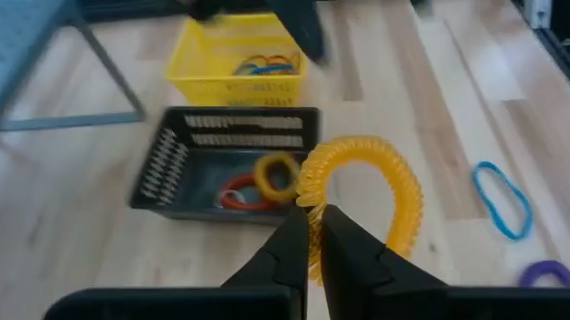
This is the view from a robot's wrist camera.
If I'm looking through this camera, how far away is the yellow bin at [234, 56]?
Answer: 44 cm.
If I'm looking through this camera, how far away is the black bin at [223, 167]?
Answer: 34 cm.
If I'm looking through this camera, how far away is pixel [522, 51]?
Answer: 40 cm.
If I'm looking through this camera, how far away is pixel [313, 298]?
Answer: 26 cm.
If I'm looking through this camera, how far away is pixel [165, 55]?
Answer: 46 cm.
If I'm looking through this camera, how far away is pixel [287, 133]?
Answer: 33 cm.
